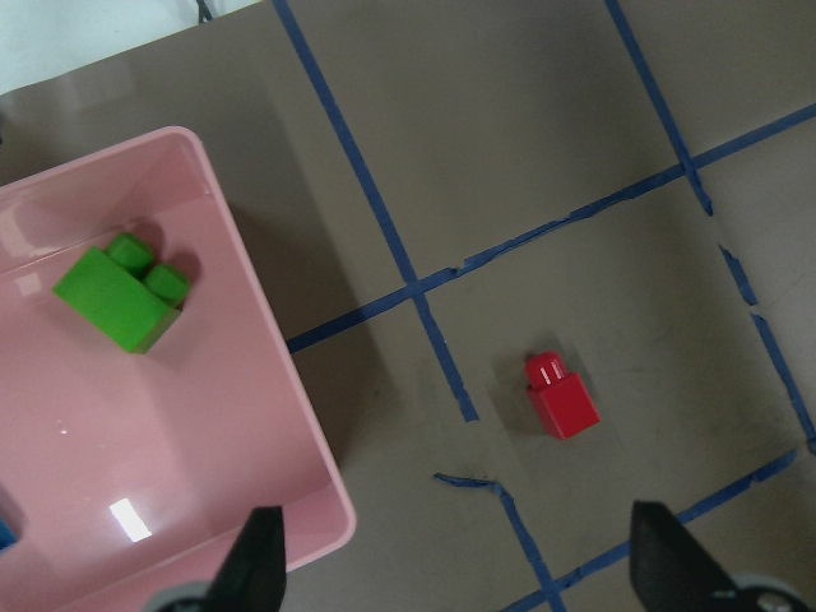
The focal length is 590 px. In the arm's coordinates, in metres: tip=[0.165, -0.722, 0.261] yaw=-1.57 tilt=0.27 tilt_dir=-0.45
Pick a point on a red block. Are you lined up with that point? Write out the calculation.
Red block: at (556, 392)
Going straight down, the gripper lands at: (386, 436)
Gap right in the picture ≈ 0.114 m
Gap up in the picture ≈ 0.029 m
Picture right, in the arm's axes = (cos(yaw), sin(yaw)) = (cos(-1.57), sin(-1.57)) = (0.001, -1.000)
Picture up, in the arm's axes = (-sin(yaw), cos(yaw)) = (1.000, 0.001)
Move = gap right × picture right + gap up × picture up = 0.114 × (0.001, -1.000) + 0.029 × (1.000, 0.001) = (0.029, -0.114) m
Goal = tip + move = (0.165, -0.722) + (0.029, -0.114) = (0.194, -0.836) m
Distance to move = √(0.029² + (-0.114)²) = 0.118 m
Lined up (within 0.02 m)? 0.118 ≥ 0.02, so no
